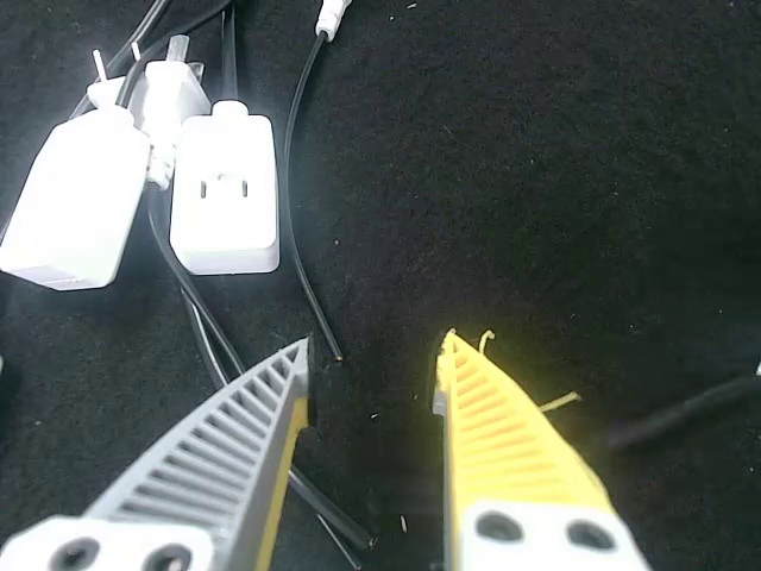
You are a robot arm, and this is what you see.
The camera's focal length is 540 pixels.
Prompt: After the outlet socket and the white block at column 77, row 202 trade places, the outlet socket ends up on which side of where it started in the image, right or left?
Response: left

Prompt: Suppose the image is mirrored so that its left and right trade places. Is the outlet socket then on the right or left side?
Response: right

